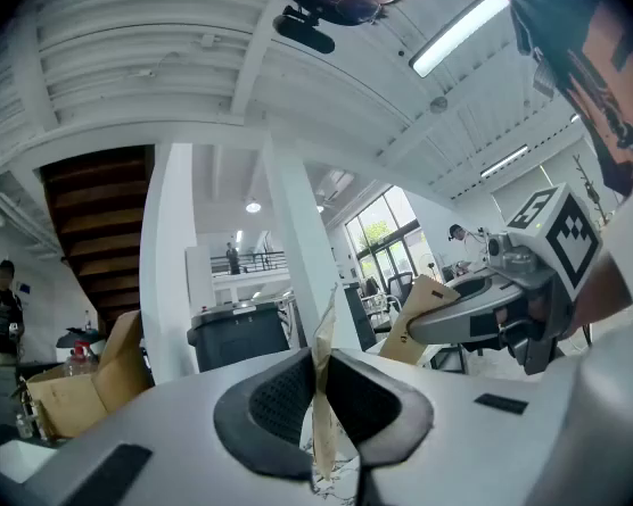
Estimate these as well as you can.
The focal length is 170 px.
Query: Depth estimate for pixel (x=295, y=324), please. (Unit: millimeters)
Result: About 1407 mm
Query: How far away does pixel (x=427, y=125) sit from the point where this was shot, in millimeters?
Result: About 1729 mm
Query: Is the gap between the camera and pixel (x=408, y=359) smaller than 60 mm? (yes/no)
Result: No
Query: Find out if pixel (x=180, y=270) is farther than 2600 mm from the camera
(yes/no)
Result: No
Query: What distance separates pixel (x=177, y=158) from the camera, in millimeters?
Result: About 1331 mm
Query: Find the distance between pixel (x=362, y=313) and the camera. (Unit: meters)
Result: About 1.454 m
